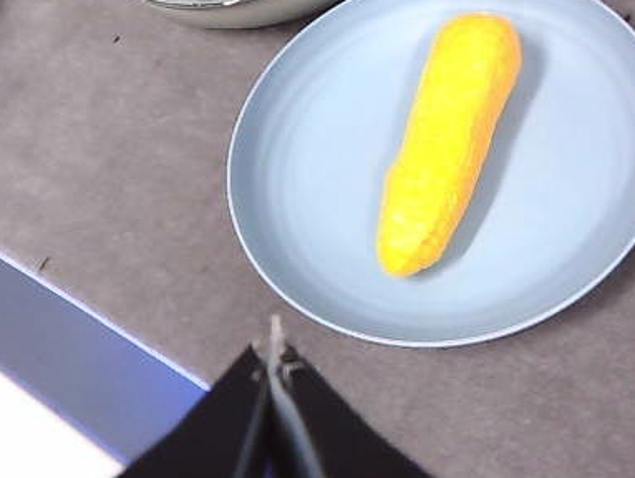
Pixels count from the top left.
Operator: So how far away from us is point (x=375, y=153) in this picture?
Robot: About 37.1 cm.
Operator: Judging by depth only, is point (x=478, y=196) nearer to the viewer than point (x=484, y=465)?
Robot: No.
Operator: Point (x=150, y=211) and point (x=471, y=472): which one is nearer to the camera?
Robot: Point (x=471, y=472).
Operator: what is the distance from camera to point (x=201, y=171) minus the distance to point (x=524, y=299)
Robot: About 9.1 cm.
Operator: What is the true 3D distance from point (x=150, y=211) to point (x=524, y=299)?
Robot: About 20.1 cm.
